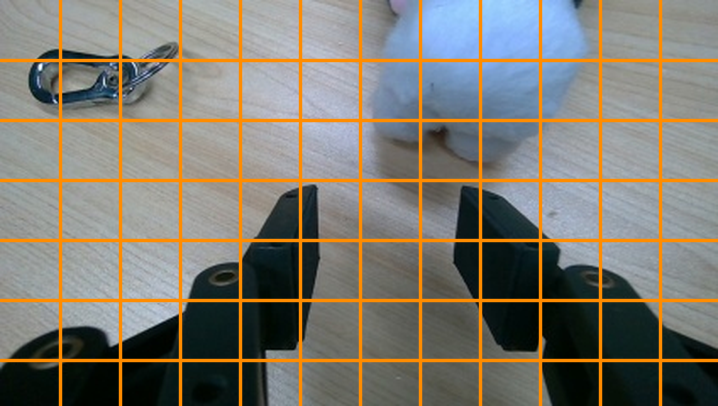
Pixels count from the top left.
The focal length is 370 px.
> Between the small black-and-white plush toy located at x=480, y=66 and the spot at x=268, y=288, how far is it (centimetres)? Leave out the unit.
6.9
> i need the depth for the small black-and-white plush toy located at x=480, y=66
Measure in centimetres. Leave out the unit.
8.6
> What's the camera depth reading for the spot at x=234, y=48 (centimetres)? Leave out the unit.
15.1
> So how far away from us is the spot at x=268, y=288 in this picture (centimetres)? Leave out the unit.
7.2
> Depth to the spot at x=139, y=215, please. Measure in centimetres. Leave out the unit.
13.1
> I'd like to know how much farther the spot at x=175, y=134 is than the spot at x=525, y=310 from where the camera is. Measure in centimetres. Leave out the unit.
6.7
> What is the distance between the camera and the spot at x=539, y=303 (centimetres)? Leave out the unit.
7.3
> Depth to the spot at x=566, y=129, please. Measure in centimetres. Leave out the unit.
12.9
